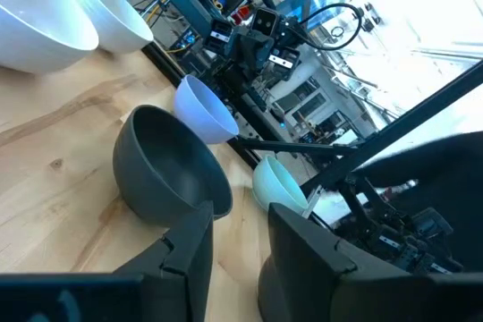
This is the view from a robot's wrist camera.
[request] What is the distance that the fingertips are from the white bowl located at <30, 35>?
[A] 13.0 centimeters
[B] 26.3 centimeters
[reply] B
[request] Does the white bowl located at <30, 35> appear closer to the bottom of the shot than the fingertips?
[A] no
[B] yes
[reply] A
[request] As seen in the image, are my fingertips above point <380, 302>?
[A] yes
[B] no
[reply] A
